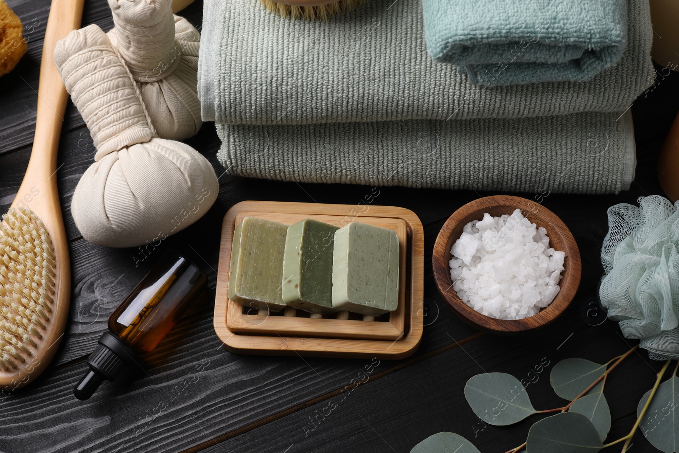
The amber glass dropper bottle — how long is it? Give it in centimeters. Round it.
11 cm
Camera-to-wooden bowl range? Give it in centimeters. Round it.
44 cm
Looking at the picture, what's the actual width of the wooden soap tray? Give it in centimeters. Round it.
13 cm
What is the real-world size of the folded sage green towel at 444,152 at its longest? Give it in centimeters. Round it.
27 cm
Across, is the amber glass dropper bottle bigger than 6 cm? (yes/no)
no
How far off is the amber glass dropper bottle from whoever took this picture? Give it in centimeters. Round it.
45 cm
